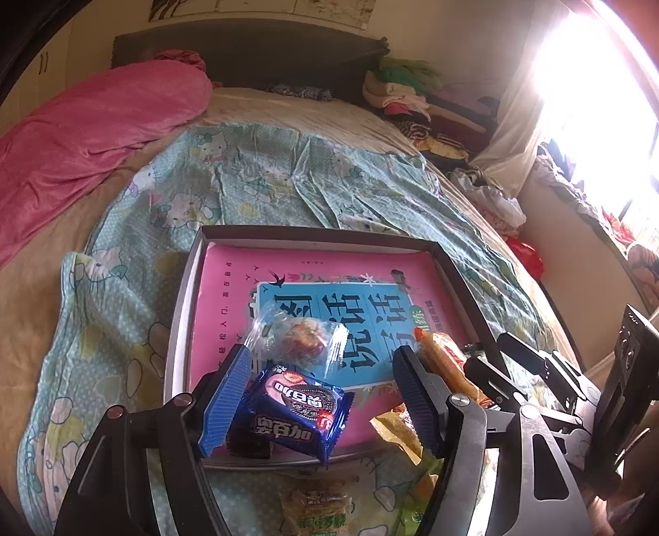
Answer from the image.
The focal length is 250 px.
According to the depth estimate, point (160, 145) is 0.478 metres from the camera.
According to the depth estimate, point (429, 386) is 0.084 metres from the camera.
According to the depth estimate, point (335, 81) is 1.386 metres from the camera.
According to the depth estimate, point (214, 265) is 0.245 metres from the camera.
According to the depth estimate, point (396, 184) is 0.539 metres from the camera.
